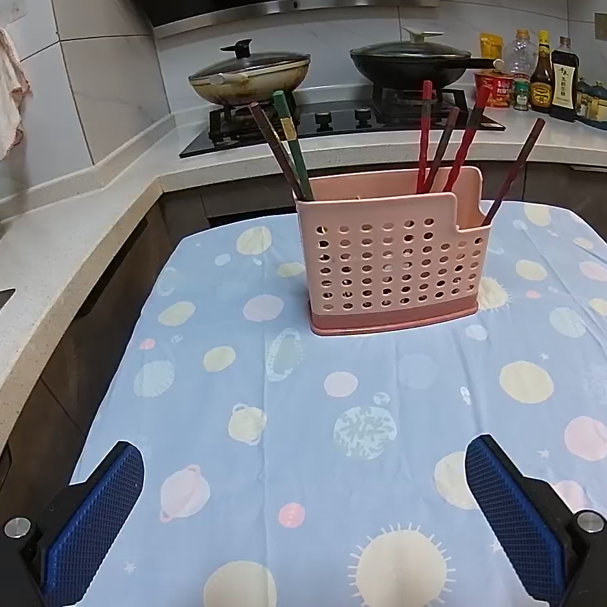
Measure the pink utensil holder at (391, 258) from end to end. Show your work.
Physical size ≈ 16.0 cm
Edges: (387, 171), (406, 327)
Size in pixels = √((406 - 387)² + (327 - 171)²) = 157 px
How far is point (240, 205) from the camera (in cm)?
81.0
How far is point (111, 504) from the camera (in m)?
0.083
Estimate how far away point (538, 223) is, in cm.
53.4
